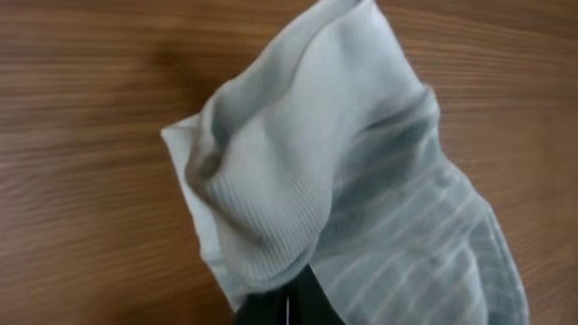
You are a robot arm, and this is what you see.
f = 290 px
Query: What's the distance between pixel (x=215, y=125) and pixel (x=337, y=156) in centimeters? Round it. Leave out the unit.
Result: 5
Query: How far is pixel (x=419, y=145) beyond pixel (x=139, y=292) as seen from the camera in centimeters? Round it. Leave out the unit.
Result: 5
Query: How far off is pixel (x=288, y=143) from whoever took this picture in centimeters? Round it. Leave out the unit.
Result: 10
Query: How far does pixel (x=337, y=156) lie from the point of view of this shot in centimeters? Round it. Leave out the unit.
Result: 11
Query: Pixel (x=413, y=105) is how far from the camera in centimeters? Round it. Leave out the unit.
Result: 13
